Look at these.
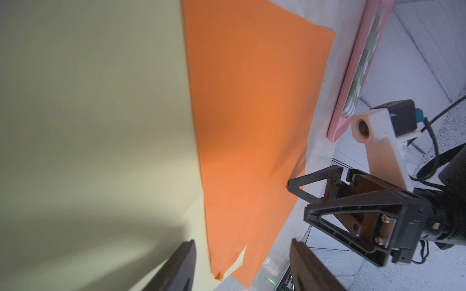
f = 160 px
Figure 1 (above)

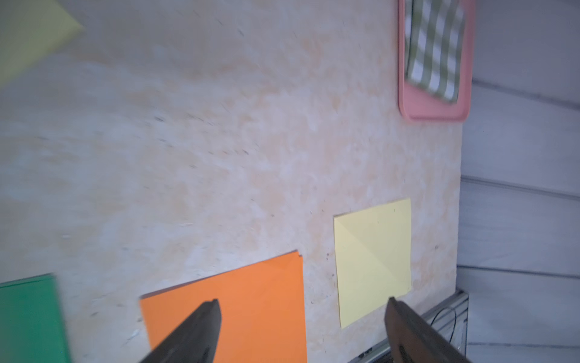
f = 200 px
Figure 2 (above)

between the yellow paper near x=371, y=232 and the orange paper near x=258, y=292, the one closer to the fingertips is the orange paper.
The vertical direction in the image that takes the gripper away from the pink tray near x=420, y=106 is down.
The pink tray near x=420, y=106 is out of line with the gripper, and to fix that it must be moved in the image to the left.
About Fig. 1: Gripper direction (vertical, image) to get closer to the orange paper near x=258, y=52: up.
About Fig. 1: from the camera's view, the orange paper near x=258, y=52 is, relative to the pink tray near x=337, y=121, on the left.
